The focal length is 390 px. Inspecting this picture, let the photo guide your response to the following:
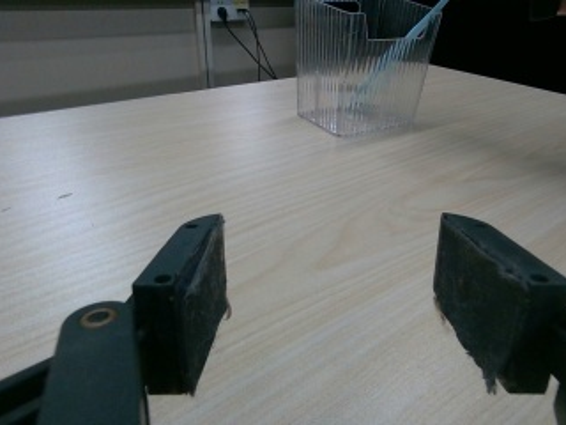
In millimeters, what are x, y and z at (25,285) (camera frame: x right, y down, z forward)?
(-192, 55, 295)

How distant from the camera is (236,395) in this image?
0.173 m

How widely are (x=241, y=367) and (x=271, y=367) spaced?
0.015 meters

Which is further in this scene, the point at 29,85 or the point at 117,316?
the point at 29,85

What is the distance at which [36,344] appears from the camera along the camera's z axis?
232 mm

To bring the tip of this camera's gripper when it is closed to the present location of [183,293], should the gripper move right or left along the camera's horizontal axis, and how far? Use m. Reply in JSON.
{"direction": "left", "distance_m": 0.033}

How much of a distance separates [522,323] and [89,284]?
27.0 cm

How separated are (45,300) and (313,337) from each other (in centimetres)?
19.3

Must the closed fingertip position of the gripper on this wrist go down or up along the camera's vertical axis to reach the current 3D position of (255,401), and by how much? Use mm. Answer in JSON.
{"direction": "down", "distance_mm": 75}

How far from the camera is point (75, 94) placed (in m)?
1.494

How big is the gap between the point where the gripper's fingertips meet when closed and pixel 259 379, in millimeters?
99

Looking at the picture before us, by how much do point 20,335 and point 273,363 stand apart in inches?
6.63

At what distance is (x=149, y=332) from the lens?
71mm

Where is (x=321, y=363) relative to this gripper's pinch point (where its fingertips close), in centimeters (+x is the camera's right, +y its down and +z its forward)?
(0.3, 6.5, 6.9)

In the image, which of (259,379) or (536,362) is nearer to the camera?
(536,362)

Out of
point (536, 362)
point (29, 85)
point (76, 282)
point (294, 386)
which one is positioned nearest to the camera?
point (536, 362)

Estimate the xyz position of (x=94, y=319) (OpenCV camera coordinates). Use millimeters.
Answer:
(-33, 19, 69)

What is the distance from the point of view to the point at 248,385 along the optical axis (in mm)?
176

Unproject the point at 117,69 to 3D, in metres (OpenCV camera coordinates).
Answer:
(-0.651, -0.563, 1.542)

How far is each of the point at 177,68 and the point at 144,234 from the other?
1.505 m

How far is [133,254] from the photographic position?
0.938ft

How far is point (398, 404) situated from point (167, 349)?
130mm

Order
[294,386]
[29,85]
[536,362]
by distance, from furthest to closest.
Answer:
[29,85] > [294,386] > [536,362]

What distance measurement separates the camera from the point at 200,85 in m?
1.694

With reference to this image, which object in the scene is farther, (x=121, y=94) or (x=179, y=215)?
(x=121, y=94)

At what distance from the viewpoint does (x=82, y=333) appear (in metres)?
0.064

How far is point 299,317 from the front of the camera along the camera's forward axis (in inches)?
8.18
